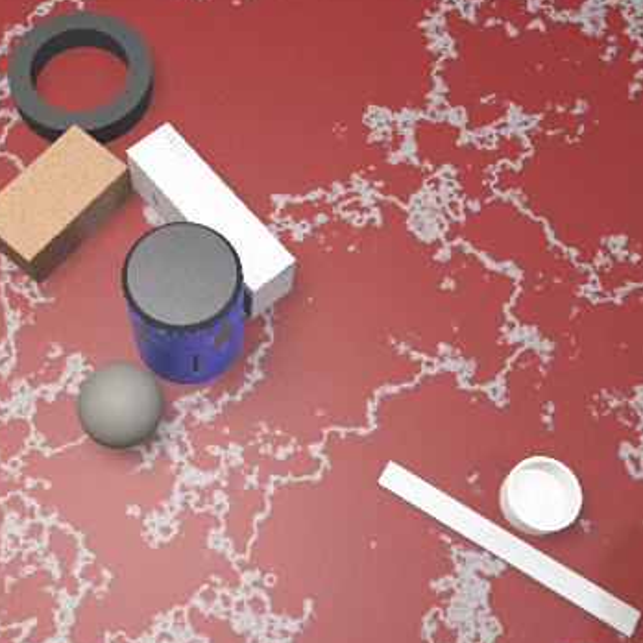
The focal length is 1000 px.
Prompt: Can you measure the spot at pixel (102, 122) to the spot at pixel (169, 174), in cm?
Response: 8.5 cm

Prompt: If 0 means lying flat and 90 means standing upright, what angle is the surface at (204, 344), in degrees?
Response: 90 deg

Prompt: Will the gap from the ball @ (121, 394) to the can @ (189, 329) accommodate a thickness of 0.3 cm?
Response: yes

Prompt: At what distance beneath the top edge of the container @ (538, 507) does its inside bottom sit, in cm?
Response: 2.1 cm

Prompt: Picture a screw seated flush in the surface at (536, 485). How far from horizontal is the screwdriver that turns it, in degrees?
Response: 90 deg

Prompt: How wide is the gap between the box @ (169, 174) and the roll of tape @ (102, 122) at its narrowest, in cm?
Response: 4.0 cm

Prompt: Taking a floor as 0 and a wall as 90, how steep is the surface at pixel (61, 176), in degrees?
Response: 0 deg

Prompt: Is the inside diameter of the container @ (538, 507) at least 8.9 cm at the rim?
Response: no

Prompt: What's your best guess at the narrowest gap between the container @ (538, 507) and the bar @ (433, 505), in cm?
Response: 0.6 cm

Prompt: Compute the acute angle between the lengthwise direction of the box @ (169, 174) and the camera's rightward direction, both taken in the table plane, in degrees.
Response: 49 deg

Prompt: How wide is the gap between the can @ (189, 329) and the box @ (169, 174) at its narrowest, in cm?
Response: 0.4 cm

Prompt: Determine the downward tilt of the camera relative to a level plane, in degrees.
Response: 69 deg

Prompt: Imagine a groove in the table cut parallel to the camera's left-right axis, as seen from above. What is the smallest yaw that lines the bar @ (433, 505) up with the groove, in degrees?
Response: 30 deg

